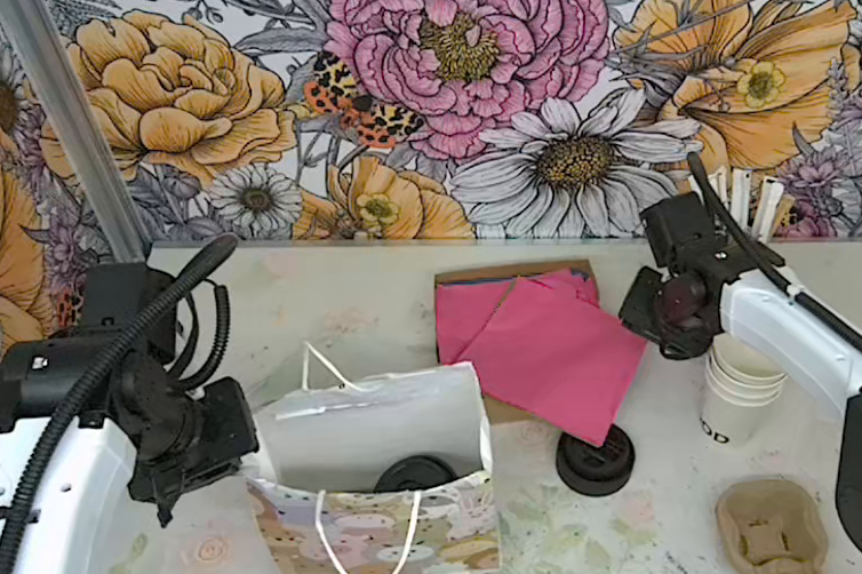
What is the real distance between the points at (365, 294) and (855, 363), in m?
0.771
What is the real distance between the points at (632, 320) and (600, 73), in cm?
32.9
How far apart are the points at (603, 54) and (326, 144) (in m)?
0.380
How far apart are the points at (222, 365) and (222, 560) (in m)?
0.378
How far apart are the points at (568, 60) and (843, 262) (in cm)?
49.7
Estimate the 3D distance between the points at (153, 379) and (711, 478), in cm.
66.4
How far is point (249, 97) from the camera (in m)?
1.093
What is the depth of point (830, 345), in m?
0.653
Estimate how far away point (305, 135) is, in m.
1.136
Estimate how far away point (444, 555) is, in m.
0.805
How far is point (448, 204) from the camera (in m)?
1.226
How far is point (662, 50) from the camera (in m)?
1.046
